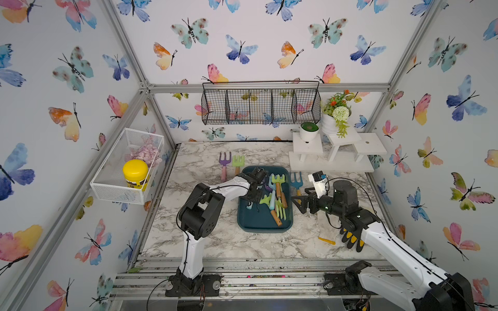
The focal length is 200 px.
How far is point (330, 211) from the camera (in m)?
0.68
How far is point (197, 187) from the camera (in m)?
0.56
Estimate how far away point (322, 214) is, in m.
0.94
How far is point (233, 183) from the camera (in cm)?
65.5
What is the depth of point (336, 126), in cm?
84.7
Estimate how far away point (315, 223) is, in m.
0.92
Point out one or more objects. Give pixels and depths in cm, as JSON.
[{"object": "teal fork yellow handle", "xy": [298, 184], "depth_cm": 105.5}, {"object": "white pot with flowers", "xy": [336, 116], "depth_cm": 83.2}, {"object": "green rake wooden handle", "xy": [277, 179], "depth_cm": 104.6}, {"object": "white tiered display stand", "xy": [349, 153], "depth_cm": 119.5}, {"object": "small white pot", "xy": [308, 131], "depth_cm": 95.7}]
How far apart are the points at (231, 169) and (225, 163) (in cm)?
5.8
